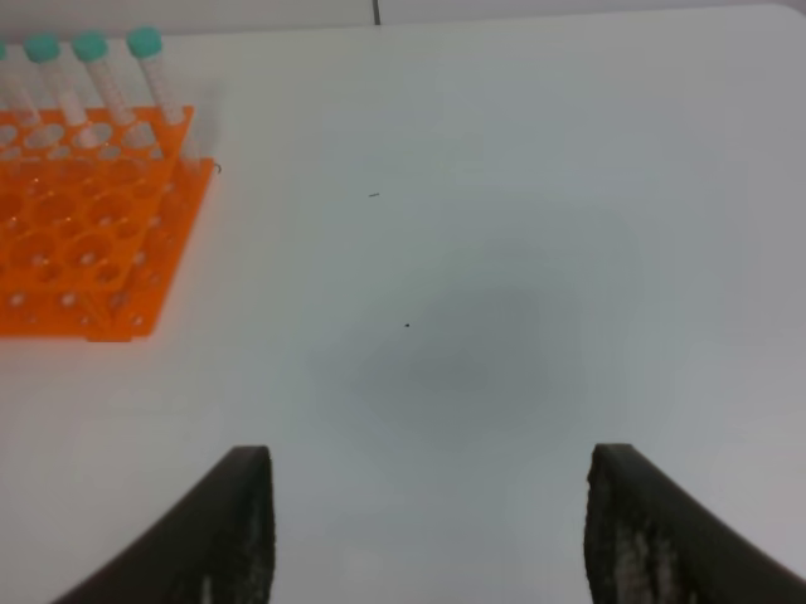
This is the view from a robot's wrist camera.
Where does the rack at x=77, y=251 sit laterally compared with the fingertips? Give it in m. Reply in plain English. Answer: Taken left-right from the claw, the rack at x=77, y=251 is located 0.187 meters left.
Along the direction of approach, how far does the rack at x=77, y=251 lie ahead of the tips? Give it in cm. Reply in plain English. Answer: Along the tool axis, the rack at x=77, y=251 sits beyond the tool tip by 34.3 centimeters.
